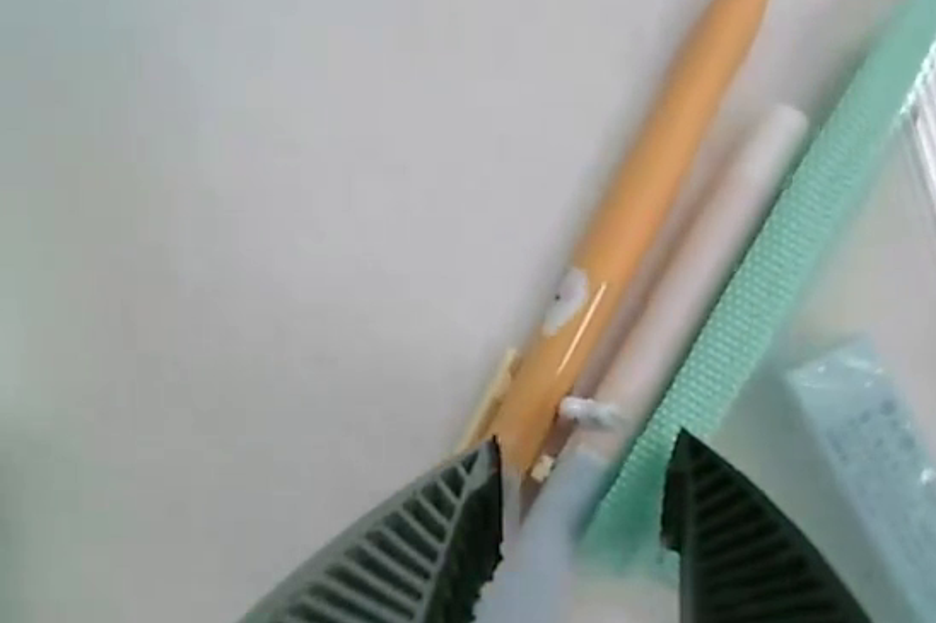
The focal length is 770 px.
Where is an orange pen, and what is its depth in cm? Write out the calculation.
Pixel: (632, 214)
Opposite edges: (606, 195), (662, 224)
Apparent span = √((662 − 606)² + (224 − 195)²) = 63 px
Actual span ≈ 1.2 cm
Depth = focal length × actual span ÷ apparent span = 770 × 1.2 ÷ 63 = 14.7 cm
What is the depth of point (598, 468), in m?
0.144
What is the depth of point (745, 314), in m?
0.145
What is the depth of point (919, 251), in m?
0.147
